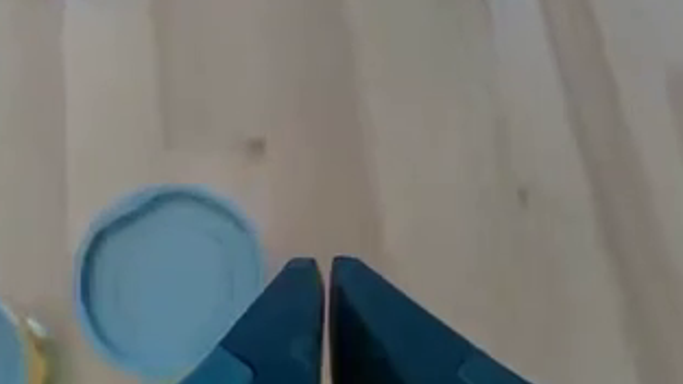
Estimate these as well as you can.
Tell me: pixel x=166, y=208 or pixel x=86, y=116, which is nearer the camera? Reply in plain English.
Pretty sure it's pixel x=166, y=208.
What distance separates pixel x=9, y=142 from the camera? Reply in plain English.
It's 12.8 in away.
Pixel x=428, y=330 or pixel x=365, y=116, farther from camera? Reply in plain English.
Pixel x=365, y=116 is the more distant one.
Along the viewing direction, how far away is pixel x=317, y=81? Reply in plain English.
Close to 13.4 in.
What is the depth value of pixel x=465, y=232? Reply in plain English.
12.8 in.
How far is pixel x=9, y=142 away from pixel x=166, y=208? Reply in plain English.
I'd say 5.4 in.
